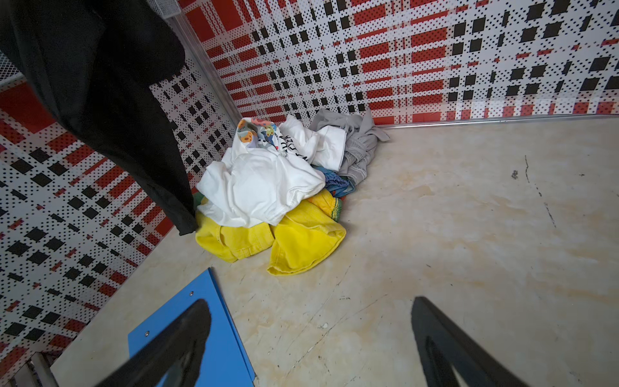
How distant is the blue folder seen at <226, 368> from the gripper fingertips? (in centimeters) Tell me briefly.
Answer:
30.9 centimetres, roughly.
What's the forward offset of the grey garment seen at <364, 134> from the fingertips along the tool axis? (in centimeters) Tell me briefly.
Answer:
Close to 41.1 centimetres.
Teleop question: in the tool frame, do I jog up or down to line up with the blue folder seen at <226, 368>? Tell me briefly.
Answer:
Go down.
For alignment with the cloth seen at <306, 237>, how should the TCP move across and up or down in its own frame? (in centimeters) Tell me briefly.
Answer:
Move the gripper 0.7 centimetres left and 16.2 centimetres down.
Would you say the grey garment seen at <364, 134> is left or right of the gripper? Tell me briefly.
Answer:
Right for the grey garment seen at <364, 134>.
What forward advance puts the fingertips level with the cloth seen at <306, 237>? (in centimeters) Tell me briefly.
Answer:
Approx. 25.2 centimetres.
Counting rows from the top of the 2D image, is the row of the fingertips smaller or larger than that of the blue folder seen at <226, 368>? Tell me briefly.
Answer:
The row number is smaller for the fingertips.
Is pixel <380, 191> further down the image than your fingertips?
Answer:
No.
